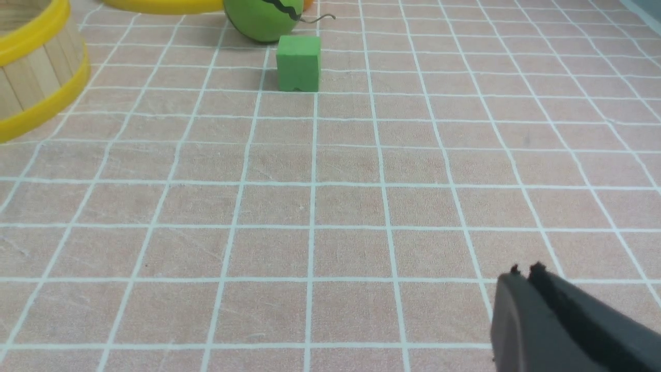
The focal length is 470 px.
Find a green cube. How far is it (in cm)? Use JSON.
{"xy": [299, 48], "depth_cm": 39.3}
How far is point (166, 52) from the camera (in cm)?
44.8
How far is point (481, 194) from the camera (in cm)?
31.9
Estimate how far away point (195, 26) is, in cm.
49.2
